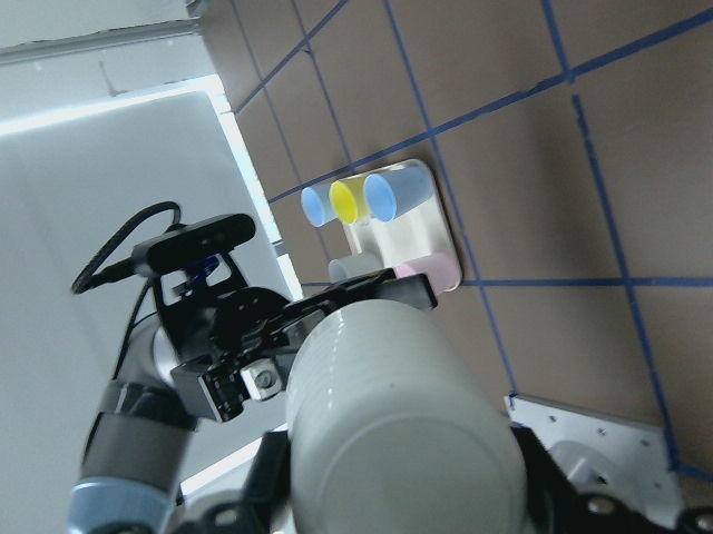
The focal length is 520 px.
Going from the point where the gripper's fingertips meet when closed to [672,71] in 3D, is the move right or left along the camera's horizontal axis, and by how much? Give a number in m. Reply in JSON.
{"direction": "right", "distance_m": 0.270}

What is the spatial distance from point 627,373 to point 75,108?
2351mm

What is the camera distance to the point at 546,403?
764 millimetres

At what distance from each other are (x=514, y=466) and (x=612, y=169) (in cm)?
49.9

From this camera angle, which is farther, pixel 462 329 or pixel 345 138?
pixel 345 138

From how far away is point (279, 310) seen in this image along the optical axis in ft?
1.147

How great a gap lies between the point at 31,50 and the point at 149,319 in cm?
104.7

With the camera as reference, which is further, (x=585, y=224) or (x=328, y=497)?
(x=585, y=224)

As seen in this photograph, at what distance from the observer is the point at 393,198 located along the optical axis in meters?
0.742

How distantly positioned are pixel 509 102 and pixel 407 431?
0.577 metres

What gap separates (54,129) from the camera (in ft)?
7.110

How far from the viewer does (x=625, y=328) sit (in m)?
0.606

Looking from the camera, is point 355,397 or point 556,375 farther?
point 556,375

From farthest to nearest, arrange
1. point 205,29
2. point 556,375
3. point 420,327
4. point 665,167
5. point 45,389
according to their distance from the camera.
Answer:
point 45,389 → point 205,29 → point 556,375 → point 665,167 → point 420,327

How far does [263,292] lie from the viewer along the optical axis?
0.354 meters

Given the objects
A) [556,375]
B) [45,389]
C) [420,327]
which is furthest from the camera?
[45,389]

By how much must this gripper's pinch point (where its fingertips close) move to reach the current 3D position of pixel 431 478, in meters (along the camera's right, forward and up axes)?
(0.006, -0.035, 0.006)

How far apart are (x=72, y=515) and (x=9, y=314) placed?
6.758 ft

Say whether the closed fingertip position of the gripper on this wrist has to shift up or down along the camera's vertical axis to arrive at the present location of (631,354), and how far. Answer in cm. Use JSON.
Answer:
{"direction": "down", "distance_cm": 4.6}

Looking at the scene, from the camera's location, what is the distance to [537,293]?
0.701 m

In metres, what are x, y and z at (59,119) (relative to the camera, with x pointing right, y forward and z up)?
(-1.262, 2.178, 0.623)

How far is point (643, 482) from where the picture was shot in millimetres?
661

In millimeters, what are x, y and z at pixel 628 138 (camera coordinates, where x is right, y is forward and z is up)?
(271, 518, 129)

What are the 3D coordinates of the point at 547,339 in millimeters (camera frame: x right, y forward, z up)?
(261, 718, -101)

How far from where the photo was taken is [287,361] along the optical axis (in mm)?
285

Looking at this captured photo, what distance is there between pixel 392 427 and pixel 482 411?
0.95 inches

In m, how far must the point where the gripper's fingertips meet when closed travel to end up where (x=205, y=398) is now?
0.155
